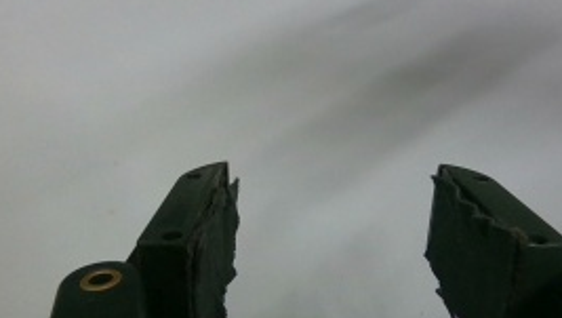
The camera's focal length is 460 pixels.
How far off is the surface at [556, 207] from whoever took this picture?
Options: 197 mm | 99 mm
197 mm
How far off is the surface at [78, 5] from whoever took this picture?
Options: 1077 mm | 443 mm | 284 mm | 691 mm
284 mm
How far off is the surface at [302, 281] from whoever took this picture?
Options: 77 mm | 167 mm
167 mm
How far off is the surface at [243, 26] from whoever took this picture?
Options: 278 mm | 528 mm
278 mm
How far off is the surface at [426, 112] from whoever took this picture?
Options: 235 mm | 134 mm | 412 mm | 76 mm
235 mm
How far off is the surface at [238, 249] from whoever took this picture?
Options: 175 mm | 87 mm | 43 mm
175 mm
